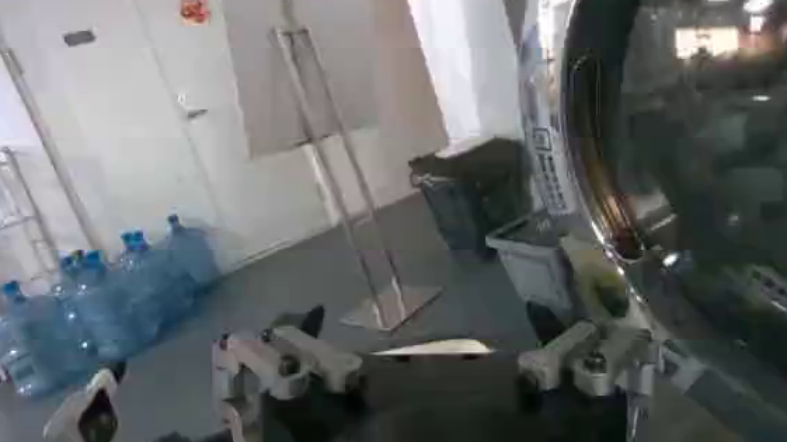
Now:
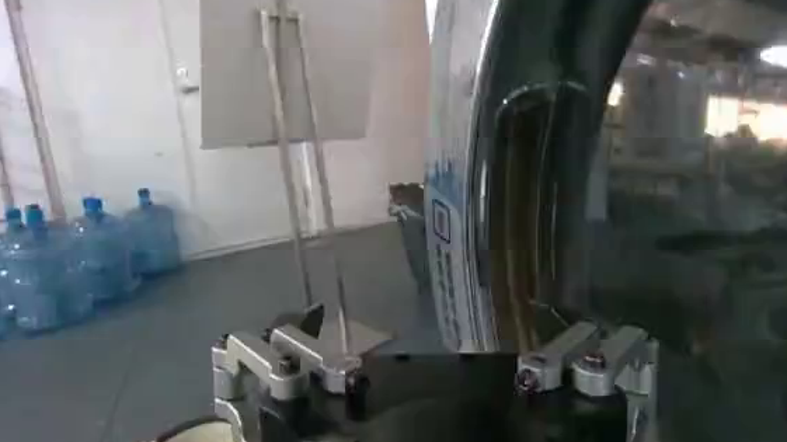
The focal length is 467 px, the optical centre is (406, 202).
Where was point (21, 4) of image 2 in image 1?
[22, 68]
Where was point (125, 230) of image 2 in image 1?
[167, 255]
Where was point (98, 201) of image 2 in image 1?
[139, 233]
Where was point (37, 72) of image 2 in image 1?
[51, 127]
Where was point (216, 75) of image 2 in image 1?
[250, 93]
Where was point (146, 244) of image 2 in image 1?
[188, 265]
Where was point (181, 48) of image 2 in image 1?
[176, 78]
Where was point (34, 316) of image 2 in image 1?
[113, 346]
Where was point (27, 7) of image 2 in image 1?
[28, 70]
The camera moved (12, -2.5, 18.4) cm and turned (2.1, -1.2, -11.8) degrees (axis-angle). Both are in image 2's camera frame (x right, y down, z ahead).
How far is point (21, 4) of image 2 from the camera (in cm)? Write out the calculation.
Same point in image 1: (22, 68)
Lens distortion: small
Without the rotation = (22, 68) rotated by (-2.1, 1.2, 11.8) degrees = (75, 16)
Disparity in x = 75 - 21 = 54 px
Pixels from centre = 75 - 406 = -331 px
Depth = (focal length * move right - pixels from centre * move ahead) / disparity = (467 * 12 - (-331) * 18.4) / 54 = (5604 - (-6090.4)) / 54 = 11694.4 / 54 = 216.6 cm
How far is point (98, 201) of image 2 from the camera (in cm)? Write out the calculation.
Same point in image 1: (139, 233)
Lens distortion: small
Without the rotation = (139, 233) rotated by (-2.1, 1.2, 11.8) degrees = (149, 196)
Disparity in x = 149 - 98 = 51 px
Pixels from centre = 149 - 406 = -257 px
Depth = (focal length * move right - pixels from centre * move ahead) / disparity = (467 * 12 - (-257) * 18.4) / 51 = (5604 - (-4728.8)) / 51 = 10332.8 / 51 = 202.6 cm
